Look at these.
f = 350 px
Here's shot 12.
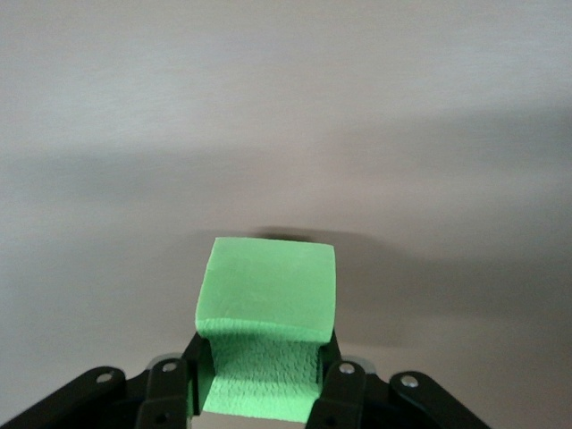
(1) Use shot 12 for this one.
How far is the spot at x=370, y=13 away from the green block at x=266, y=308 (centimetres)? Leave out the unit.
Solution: 14.9
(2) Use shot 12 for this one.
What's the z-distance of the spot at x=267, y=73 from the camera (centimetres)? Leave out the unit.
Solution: 18.4
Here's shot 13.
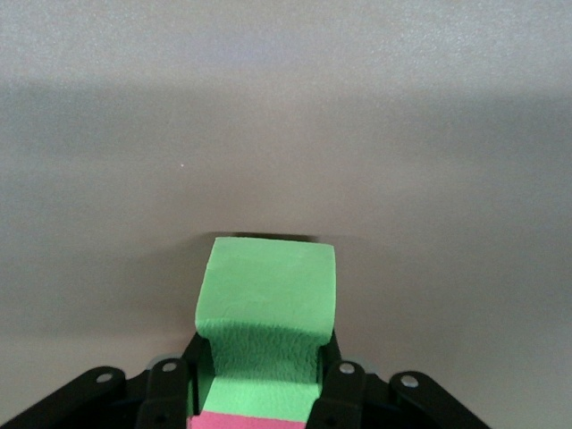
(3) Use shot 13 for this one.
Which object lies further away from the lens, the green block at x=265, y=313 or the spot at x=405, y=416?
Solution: green block at x=265, y=313
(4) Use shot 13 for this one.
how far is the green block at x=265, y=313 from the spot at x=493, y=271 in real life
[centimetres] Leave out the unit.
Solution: 14.7
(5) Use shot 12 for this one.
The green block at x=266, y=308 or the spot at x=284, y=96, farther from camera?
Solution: spot at x=284, y=96
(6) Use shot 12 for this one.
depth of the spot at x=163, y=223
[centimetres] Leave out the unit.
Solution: 21.6
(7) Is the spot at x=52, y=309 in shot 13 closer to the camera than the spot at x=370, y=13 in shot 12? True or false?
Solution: False
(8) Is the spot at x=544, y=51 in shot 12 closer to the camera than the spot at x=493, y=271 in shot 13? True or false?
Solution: True
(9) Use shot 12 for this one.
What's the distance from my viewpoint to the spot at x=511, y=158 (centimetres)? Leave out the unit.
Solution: 18.0
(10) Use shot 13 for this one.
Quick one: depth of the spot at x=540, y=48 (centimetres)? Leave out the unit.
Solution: 15.6
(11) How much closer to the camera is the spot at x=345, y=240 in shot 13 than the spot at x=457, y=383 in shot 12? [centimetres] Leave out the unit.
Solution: 2.9
